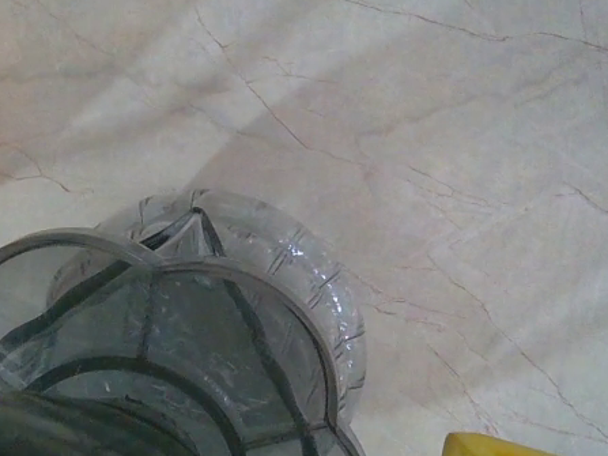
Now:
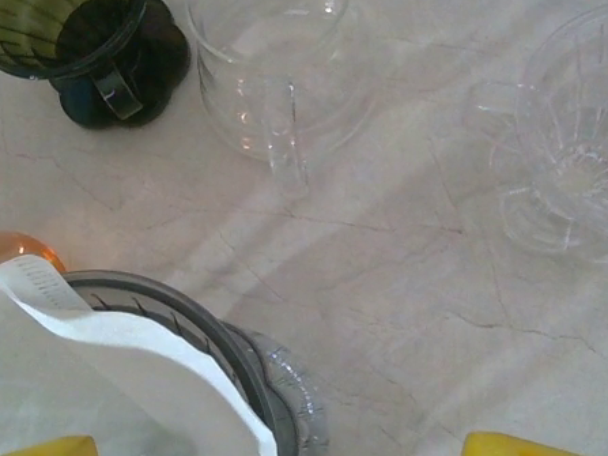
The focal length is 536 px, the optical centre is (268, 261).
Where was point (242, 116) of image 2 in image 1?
out of view
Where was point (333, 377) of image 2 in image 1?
[372, 273]
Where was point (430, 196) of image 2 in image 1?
out of view
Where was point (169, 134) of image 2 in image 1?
out of view
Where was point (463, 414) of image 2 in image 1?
[554, 338]
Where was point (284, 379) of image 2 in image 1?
[296, 270]
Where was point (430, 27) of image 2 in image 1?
out of view
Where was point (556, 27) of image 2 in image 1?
out of view
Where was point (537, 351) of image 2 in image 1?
out of view
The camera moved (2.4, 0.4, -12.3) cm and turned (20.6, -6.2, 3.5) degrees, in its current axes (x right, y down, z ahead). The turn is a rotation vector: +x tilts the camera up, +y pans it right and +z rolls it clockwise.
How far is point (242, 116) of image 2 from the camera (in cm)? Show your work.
Same point in image 1: out of view, so can't triangulate
Estimated depth ≈ 33.6 cm
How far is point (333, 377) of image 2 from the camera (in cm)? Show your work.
Same point in image 1: (372, 273)
Lens distortion: small
With the camera's turn undone = (372, 273) rotated by (-20.6, 6.2, -3.5) degrees = (452, 470)
Parallax in x = 452 - 333 = 119 px
Pixels from centre = 452 - 268 = 184 px
Depth = (focal length * move right - pixels from centre * move ahead) / parallax = (536 * 2.4 - 184 * (-12.3)) / 119 = (1286.4 - (-2263.2)) / 119 = 3549.6 / 119 = 29.8 cm
